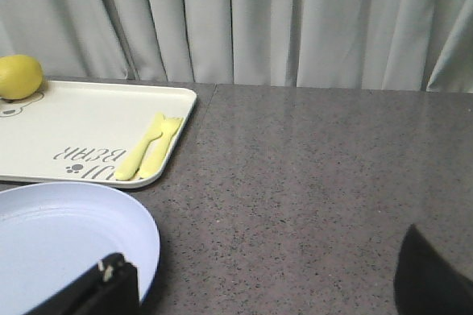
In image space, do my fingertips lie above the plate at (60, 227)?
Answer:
No.
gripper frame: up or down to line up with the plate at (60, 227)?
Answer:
Down.
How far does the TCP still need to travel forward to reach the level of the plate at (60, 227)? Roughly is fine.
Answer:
25 centimetres.
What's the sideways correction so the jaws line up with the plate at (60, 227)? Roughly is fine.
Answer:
20 centimetres to the left.
